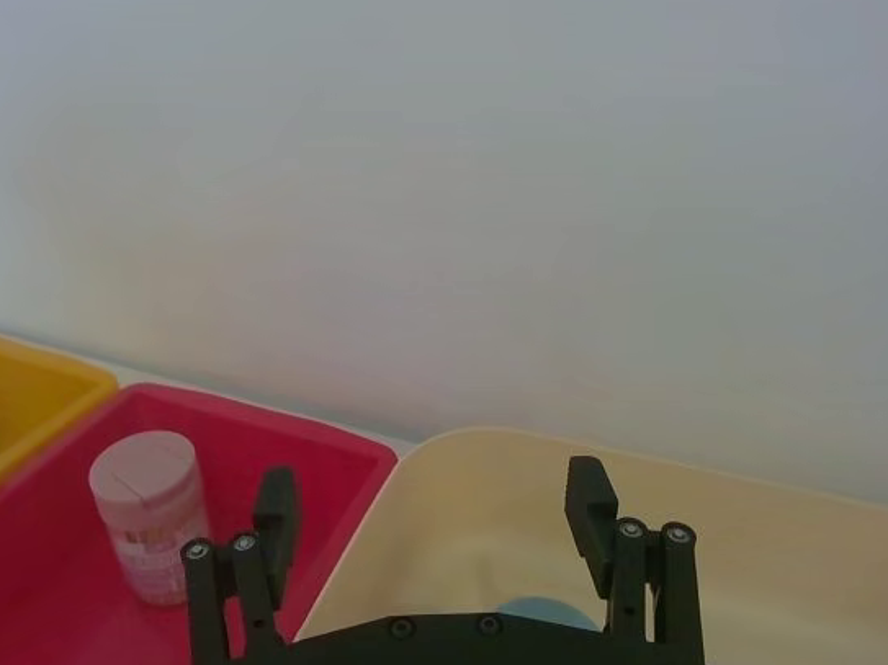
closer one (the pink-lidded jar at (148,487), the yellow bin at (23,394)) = pink-lidded jar
